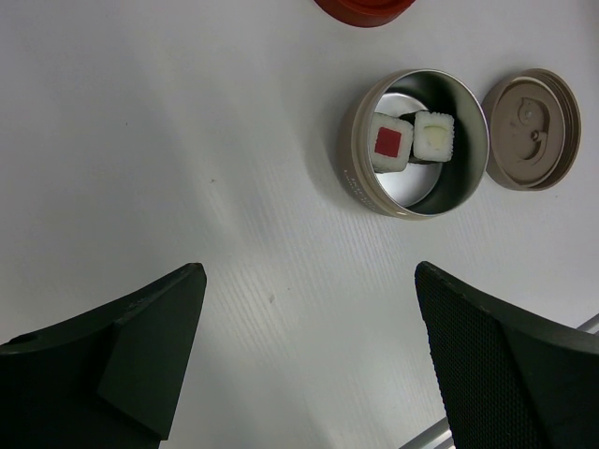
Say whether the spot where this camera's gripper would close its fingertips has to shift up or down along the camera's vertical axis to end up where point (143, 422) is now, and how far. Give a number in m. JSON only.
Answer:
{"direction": "down", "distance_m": 0.034}

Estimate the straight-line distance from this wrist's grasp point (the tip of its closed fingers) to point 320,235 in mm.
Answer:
157

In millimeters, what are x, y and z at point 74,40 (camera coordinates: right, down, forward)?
(-152, -122, 239)

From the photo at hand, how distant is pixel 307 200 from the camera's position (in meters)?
0.299

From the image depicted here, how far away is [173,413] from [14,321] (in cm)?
19.3

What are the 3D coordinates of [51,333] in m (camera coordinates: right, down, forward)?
(-0.055, 0.024, 0.079)

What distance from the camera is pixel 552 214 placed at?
38.7 cm

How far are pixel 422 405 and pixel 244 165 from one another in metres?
0.283

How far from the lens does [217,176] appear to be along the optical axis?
0.275 meters

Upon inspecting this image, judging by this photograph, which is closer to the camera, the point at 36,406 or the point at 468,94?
the point at 36,406

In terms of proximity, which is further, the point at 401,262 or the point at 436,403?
the point at 436,403

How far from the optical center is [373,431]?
13.27 inches

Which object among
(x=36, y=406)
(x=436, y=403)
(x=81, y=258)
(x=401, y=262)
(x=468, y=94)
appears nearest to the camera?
(x=36, y=406)

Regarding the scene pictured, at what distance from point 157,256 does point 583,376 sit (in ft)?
0.845

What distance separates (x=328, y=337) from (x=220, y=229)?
0.131 meters

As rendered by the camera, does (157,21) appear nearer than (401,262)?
Yes

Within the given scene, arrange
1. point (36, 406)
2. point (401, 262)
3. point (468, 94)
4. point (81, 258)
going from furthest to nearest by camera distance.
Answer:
point (401, 262) > point (468, 94) > point (81, 258) > point (36, 406)

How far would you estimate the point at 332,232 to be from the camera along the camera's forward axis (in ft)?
1.011

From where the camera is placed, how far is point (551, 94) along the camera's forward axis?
1.193 ft

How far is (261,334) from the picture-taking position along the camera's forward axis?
11.63 inches

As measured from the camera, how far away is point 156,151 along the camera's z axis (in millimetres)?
260

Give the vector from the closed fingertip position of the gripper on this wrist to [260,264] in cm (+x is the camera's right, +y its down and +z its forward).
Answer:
(-3.5, 1.2, 14.1)

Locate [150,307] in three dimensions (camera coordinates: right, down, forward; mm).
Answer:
(-43, 23, 101)

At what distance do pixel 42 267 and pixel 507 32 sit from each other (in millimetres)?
444

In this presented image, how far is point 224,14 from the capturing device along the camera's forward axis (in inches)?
10.54

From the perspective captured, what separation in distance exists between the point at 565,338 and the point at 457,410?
0.047m

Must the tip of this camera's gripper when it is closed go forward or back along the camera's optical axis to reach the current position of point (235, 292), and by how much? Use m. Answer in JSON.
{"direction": "forward", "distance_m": 0.137}
